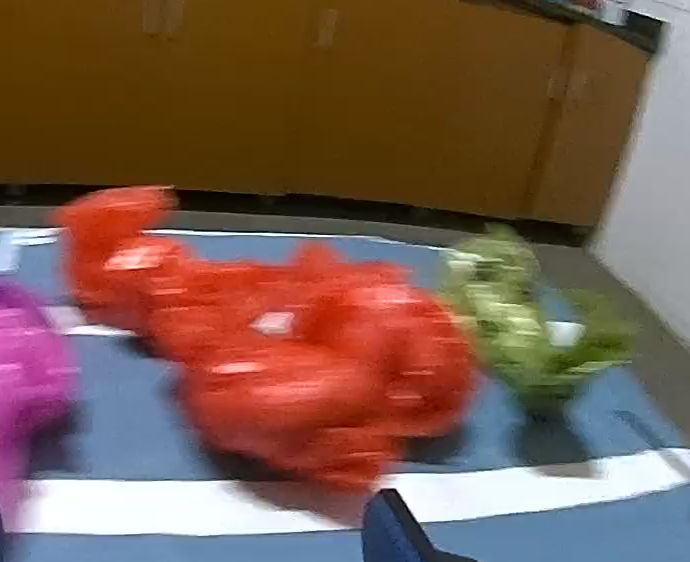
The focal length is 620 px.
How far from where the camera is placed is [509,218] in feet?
6.525

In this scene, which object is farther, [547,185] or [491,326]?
[547,185]

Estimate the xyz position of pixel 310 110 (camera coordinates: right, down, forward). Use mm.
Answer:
(-79, -456, 1606)

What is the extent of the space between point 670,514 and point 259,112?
1.451 metres

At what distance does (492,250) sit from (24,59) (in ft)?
4.468

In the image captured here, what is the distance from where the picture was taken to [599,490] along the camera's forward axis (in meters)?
0.300

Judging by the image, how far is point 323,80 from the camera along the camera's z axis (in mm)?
1574

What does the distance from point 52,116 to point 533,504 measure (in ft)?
4.878

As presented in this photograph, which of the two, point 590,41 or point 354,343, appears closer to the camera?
point 354,343

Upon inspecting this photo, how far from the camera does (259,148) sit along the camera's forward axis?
1623 mm

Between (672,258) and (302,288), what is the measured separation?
1.841 meters

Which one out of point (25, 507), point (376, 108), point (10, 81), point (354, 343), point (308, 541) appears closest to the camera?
point (25, 507)

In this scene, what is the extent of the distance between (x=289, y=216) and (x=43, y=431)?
153.6 cm

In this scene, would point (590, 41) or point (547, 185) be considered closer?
point (590, 41)

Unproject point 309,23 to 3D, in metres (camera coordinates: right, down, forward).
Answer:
(-0.062, -0.659, 1.481)

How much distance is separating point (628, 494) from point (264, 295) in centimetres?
22.8

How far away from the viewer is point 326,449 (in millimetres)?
235

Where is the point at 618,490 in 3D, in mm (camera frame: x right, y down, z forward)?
(158, 107, 302)

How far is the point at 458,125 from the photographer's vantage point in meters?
1.752

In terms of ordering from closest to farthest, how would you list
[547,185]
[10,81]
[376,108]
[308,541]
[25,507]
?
[25,507] → [308,541] → [10,81] → [376,108] → [547,185]

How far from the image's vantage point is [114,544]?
0.206 metres

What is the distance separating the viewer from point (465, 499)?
0.901 feet

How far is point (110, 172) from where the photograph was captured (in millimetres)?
1527
